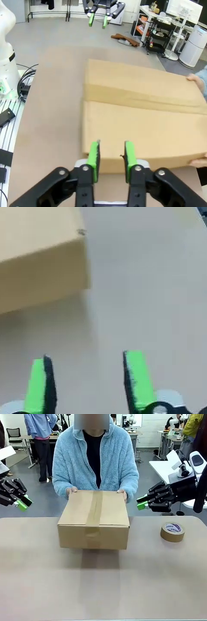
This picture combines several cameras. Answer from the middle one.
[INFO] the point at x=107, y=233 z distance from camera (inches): 19.2
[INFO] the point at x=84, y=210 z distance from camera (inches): 19.7
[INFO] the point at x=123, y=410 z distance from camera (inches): 16.3
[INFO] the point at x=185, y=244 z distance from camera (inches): 19.2
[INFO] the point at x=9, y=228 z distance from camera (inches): 10.8
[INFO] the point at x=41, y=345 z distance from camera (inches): 17.1
